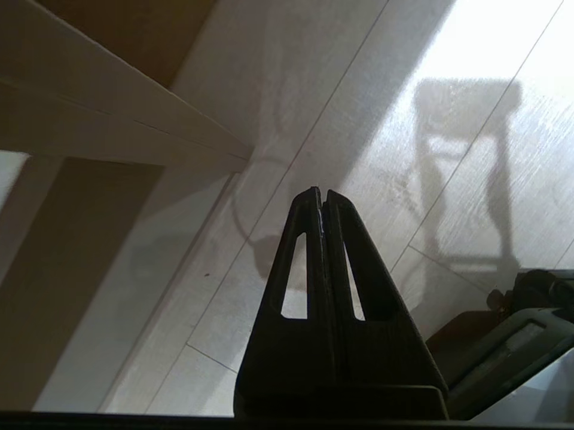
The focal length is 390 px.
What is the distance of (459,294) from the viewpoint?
55.1 cm

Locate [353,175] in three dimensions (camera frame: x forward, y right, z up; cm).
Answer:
(53.6, 9.2, 5.5)

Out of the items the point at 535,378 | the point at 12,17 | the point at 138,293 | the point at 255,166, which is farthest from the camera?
the point at 255,166

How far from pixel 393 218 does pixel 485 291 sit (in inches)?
6.72

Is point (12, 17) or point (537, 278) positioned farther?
point (537, 278)

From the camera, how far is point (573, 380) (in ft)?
1.00

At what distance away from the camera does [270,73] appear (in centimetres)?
52.2

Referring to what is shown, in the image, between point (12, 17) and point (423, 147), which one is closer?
point (12, 17)

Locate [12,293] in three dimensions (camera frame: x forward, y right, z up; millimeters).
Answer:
(485, -348, -100)

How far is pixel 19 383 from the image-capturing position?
50.1 cm

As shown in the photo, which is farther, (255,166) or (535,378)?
(255,166)

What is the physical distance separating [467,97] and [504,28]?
0.10 meters

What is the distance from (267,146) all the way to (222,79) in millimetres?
107

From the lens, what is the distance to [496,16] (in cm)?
50.6

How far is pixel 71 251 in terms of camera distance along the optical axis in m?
0.48

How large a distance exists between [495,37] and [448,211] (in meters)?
0.24

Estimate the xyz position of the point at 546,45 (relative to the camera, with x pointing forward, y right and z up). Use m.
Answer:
(0.509, 0.344, 0.225)

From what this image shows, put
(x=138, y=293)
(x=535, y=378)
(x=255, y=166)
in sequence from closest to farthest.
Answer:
(x=535, y=378), (x=138, y=293), (x=255, y=166)

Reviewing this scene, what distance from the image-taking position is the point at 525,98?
1.700 feet

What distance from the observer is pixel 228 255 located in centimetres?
55.3

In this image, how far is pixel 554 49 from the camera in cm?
51.0

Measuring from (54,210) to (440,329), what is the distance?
542mm

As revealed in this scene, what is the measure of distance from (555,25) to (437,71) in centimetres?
16.3
